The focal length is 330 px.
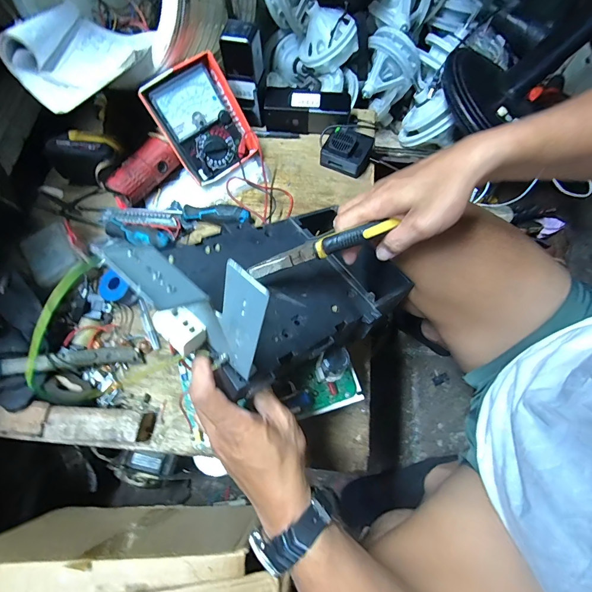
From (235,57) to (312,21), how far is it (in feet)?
0.943

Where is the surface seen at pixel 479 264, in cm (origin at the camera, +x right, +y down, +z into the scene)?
(22.2, -3.8, 40.4)

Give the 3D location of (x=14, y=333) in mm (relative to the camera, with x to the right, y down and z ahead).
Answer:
(-373, 50, 443)

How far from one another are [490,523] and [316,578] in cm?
25.6

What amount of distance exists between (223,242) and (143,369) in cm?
24.8

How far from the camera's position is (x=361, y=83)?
30.94 inches

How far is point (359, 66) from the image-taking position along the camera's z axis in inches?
30.02

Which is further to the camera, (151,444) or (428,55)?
(428,55)

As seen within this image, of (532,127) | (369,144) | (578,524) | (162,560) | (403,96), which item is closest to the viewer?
(578,524)

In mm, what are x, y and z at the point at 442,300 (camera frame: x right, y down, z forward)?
(193, 6, 440)

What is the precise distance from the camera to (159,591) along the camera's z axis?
1.137ft

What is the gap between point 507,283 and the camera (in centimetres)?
41.1

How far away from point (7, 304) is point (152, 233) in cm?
20.9

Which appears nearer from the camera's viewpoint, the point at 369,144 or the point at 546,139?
the point at 546,139

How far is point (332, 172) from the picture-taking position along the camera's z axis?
1.999 feet

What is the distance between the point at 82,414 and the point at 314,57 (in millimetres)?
818

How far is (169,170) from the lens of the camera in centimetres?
58.7

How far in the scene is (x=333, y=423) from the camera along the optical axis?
0.464 meters

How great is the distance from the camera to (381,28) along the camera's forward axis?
72.4cm

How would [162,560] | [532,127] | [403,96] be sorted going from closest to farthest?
[532,127] < [162,560] < [403,96]

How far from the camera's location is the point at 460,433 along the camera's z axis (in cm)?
74.6

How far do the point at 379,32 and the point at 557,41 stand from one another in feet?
1.121

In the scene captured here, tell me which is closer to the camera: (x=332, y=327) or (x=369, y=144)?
(x=332, y=327)
